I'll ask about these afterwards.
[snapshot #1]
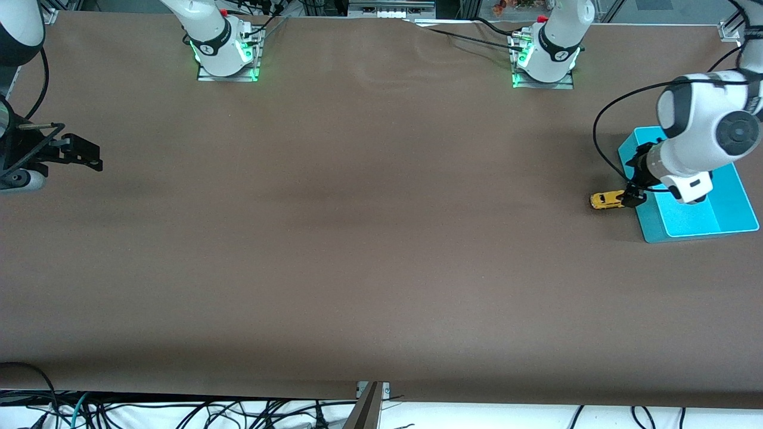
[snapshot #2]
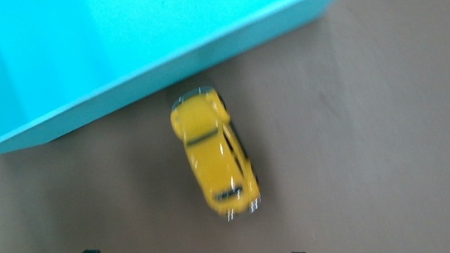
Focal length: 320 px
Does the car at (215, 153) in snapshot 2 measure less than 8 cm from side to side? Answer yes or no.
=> Yes.
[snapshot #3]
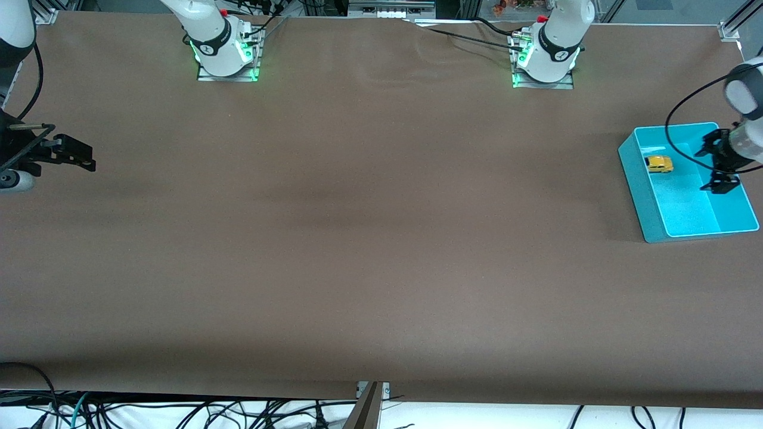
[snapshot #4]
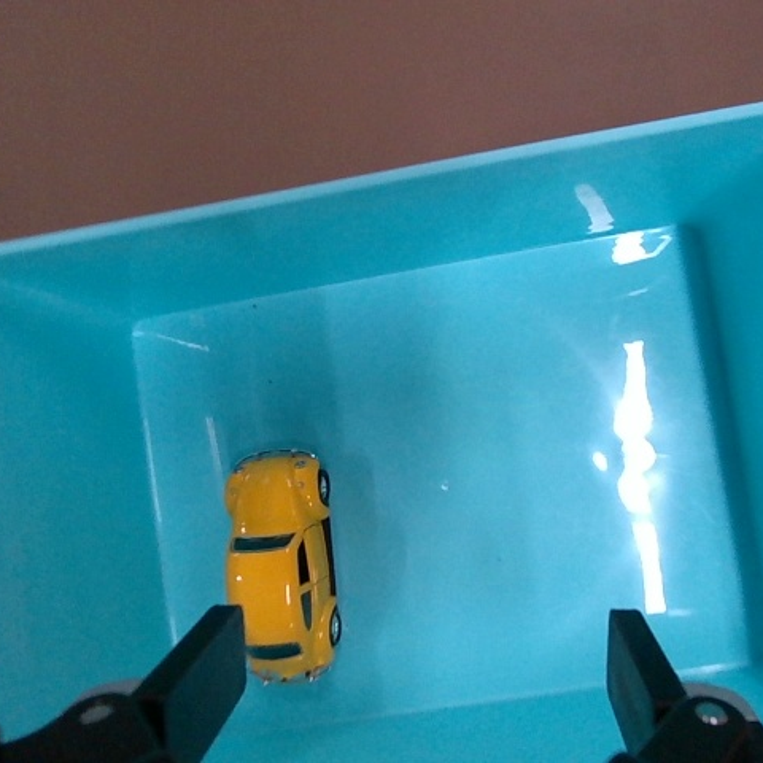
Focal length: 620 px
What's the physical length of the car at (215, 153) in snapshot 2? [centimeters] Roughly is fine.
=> 11
